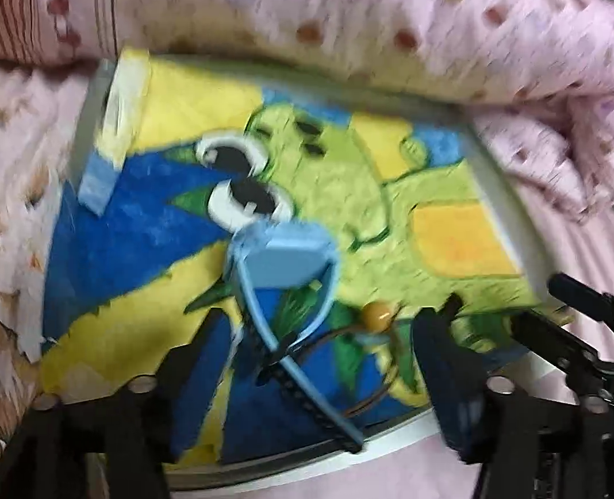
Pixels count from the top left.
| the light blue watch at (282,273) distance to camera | 17 cm |
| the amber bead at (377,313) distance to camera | 19 cm |
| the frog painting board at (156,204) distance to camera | 19 cm |
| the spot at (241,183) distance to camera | 22 cm |
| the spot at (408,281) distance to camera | 23 cm |
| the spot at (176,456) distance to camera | 7 cm |
